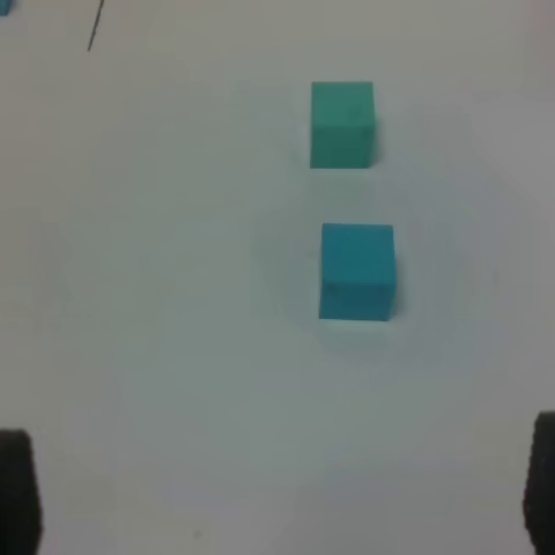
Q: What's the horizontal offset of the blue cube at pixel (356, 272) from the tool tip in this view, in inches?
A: right 2.4 inches
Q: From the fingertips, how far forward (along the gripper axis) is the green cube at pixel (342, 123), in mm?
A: 347 millimetres
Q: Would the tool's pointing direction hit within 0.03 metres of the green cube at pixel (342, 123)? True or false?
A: false
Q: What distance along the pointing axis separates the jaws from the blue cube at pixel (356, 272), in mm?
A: 248 millimetres
